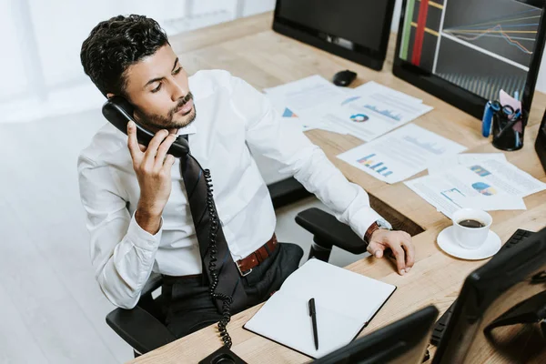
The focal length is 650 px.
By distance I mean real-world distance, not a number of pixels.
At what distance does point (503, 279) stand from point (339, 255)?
6.34ft

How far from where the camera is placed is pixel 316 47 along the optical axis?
2.77 m

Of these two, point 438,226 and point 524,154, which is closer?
point 438,226

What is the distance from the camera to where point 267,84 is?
8.23ft

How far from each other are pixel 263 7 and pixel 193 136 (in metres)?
3.27

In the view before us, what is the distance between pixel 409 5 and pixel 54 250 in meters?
1.86

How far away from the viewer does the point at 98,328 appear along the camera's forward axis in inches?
101

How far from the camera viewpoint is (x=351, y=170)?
199 centimetres

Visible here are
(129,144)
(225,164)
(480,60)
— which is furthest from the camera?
(480,60)

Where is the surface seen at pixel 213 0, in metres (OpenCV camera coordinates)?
(-0.42, -1.28, 4.61)

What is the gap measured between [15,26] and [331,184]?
9.53 feet

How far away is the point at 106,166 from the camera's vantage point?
1623 mm

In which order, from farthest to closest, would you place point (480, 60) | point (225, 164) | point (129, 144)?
point (480, 60) → point (225, 164) → point (129, 144)

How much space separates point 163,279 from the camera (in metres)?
1.80

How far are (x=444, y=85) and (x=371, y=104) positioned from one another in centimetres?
27

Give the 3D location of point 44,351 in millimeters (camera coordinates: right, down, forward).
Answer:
(-866, 642, 2469)

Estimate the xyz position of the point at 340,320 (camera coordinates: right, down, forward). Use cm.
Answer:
(15, 30, 141)

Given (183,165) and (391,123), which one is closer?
(183,165)

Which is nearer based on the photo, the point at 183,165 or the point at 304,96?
the point at 183,165

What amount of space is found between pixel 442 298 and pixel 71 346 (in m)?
1.58

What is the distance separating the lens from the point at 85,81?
4281 mm

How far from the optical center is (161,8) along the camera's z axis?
4438 millimetres

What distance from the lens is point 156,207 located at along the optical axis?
1511mm
